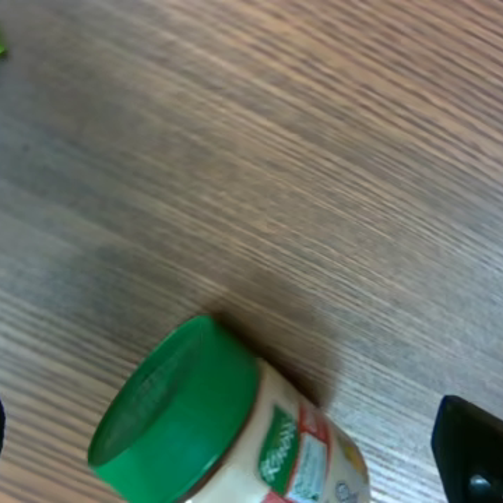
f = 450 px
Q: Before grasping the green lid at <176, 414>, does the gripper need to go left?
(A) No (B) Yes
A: B
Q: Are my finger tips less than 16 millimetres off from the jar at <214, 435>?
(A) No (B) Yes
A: A
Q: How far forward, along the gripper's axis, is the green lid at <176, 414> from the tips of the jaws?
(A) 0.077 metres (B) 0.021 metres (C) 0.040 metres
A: B
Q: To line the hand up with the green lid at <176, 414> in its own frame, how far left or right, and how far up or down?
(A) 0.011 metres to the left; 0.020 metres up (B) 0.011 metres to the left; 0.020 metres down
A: B
